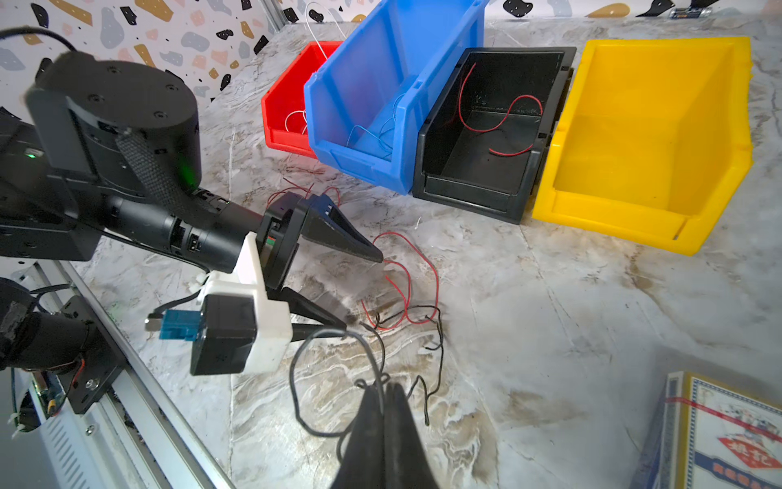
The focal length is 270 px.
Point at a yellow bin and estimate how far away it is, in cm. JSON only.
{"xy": [650, 160], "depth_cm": 28.6}
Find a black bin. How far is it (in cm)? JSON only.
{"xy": [452, 145], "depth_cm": 36.1}
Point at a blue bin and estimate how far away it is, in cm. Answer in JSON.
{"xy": [389, 68], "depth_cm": 43.2}
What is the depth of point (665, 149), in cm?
28.7
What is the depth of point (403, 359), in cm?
26.8
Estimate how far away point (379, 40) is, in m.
0.397
